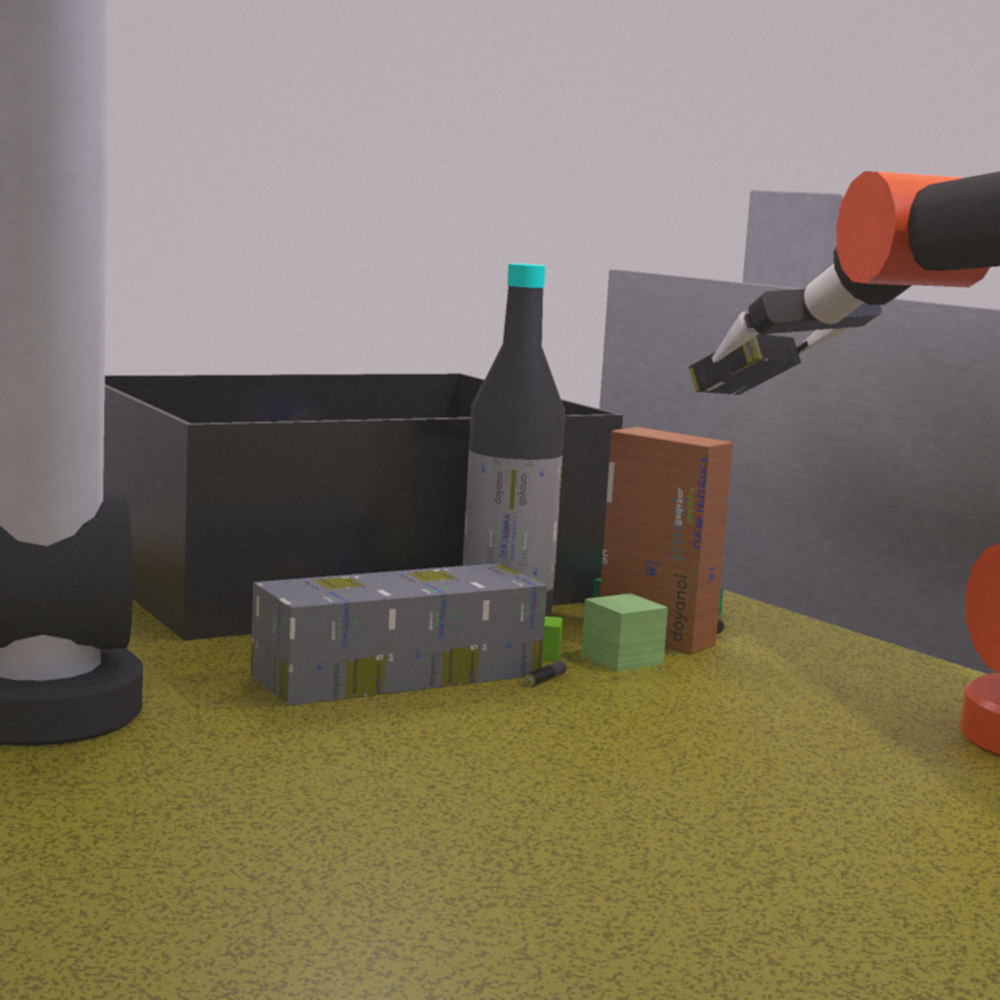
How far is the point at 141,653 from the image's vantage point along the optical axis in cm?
115.9

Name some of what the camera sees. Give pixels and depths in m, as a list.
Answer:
- block [624,632]: 1.180 m

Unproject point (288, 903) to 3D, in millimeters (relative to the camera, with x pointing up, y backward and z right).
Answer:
(-201, -767, -105)

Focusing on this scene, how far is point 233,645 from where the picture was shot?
3.913 ft

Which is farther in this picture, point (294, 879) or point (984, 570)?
point (984, 570)

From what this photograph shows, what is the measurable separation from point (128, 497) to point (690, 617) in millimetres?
483

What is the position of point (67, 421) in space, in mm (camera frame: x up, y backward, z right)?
(48, -944, -265)

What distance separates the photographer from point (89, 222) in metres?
0.924

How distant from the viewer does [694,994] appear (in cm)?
70.1

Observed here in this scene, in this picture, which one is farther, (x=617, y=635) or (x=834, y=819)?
(x=617, y=635)

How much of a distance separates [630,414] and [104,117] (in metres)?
1.087

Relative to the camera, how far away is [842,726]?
108.6cm

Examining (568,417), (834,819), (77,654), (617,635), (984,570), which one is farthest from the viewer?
(568,417)

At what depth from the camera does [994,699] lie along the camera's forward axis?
105.1 centimetres

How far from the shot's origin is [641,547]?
1257 millimetres

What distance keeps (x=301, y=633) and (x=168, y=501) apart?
222 mm

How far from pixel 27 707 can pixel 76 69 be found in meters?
0.384

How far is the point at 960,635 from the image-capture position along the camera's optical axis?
5.108ft
